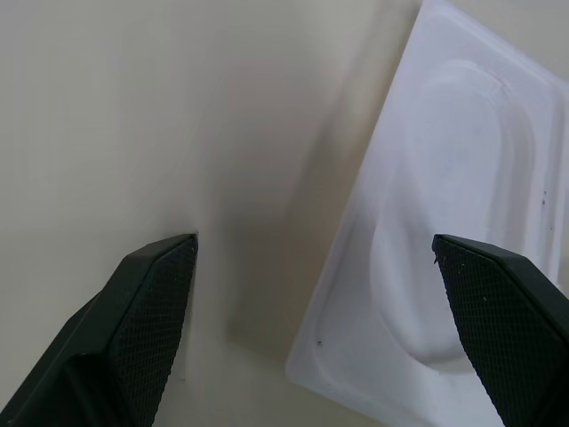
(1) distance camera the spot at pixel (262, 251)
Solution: Approx. 10.9 centimetres.
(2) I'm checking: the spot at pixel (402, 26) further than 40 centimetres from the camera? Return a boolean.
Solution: False
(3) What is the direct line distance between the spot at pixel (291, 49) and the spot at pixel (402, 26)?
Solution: Approx. 5.9 centimetres.
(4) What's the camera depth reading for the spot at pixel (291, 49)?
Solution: Approx. 13.8 centimetres.
